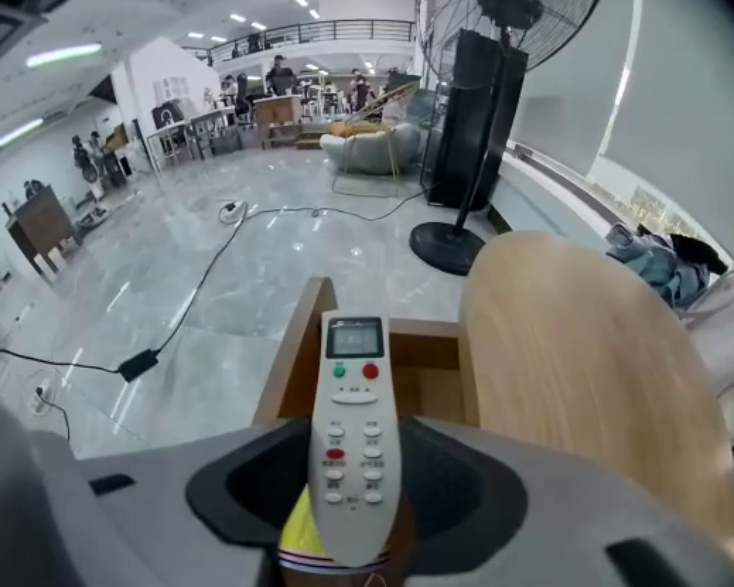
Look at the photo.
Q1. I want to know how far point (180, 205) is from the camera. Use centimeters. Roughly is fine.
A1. Roughly 137 centimeters.

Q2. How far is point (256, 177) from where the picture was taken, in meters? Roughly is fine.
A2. Roughly 1.74 meters.

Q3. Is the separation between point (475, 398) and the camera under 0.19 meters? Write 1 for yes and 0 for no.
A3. 1

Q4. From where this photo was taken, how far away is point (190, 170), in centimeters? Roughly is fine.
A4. Roughly 229 centimeters.

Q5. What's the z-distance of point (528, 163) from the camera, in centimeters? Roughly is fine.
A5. Roughly 121 centimeters.

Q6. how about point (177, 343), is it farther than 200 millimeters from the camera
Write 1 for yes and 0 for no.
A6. 1

